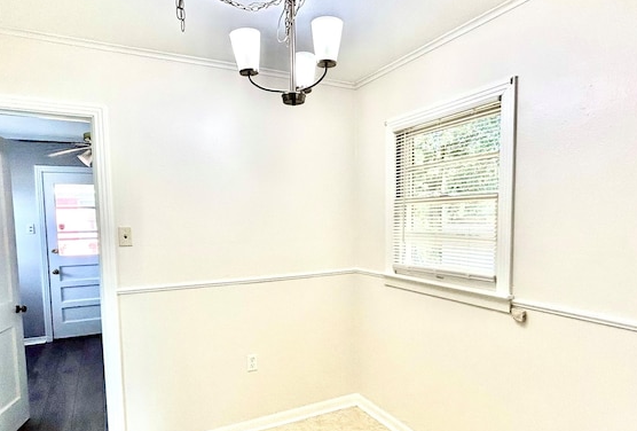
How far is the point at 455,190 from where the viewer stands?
2106 millimetres

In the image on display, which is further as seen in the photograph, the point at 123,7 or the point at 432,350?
the point at 432,350

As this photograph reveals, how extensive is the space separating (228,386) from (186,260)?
914 millimetres

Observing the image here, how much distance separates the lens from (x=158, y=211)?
2.23 metres

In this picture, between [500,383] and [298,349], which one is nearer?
[500,383]

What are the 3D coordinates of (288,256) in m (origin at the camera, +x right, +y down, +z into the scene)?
(-0.22, 0.30, 2.65)

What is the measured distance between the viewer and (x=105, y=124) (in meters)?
2.08

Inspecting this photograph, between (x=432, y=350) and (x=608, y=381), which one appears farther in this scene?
(x=432, y=350)

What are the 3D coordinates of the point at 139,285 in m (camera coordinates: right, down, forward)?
(-1.09, 0.43, 2.18)

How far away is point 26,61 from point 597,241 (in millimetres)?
2853

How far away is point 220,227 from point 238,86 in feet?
3.13

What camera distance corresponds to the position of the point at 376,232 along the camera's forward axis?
2699 millimetres

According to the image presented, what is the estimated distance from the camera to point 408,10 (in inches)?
72.0

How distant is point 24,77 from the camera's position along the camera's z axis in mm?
1906

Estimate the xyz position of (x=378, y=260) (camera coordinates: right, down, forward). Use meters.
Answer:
(0.43, 0.33, 2.68)

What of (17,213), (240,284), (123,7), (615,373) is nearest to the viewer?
(615,373)

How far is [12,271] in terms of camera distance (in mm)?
2495

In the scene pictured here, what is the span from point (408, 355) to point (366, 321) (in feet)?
1.49

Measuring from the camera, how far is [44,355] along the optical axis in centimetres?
396

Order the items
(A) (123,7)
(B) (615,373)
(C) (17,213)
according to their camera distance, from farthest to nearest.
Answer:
1. (C) (17,213)
2. (A) (123,7)
3. (B) (615,373)

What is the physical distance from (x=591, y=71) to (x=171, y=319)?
248 centimetres

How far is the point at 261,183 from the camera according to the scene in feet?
8.34

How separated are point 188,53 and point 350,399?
2.74 m
